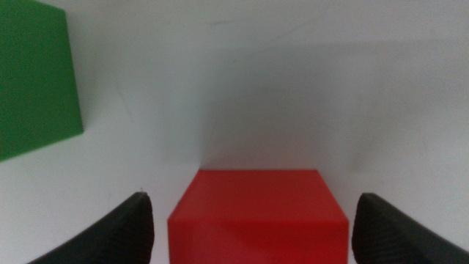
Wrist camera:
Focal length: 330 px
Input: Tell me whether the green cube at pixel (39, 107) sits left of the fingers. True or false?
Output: true
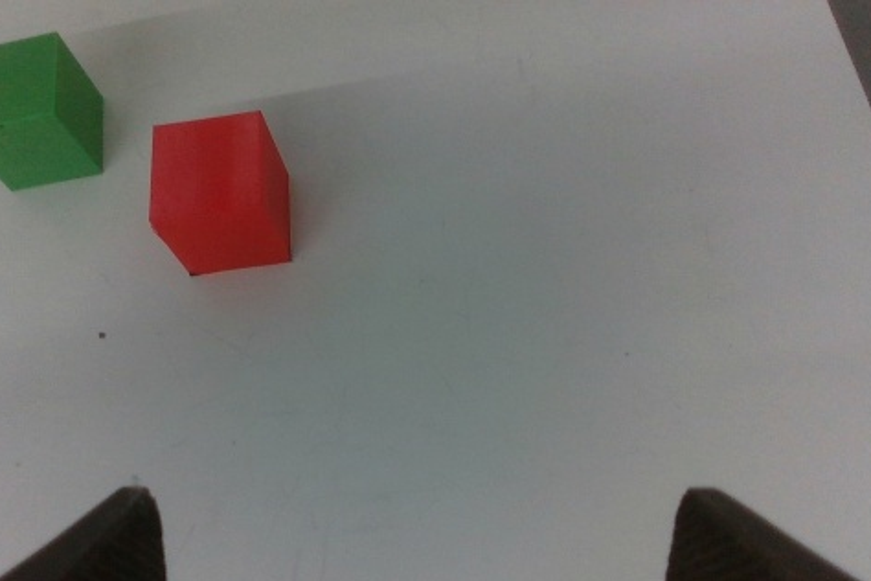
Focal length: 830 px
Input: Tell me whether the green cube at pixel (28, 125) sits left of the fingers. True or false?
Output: true
